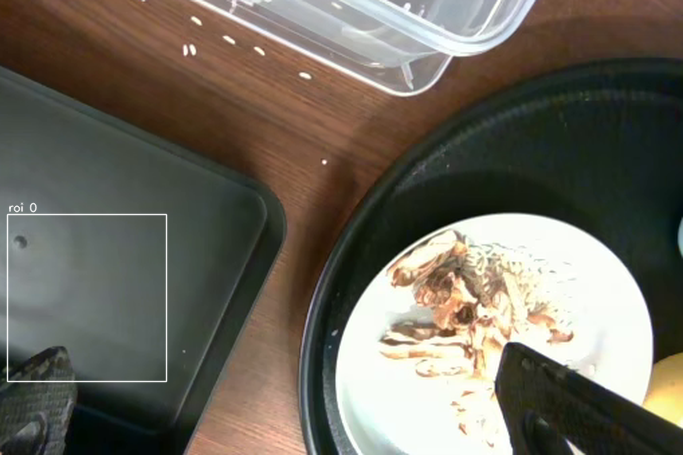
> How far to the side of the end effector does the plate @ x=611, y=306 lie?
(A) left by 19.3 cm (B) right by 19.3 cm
B
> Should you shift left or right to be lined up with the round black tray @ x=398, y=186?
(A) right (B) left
A
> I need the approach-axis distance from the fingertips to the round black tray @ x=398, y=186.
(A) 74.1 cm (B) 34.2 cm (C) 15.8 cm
C
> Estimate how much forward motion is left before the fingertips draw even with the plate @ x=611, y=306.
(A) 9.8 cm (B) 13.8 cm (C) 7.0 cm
B
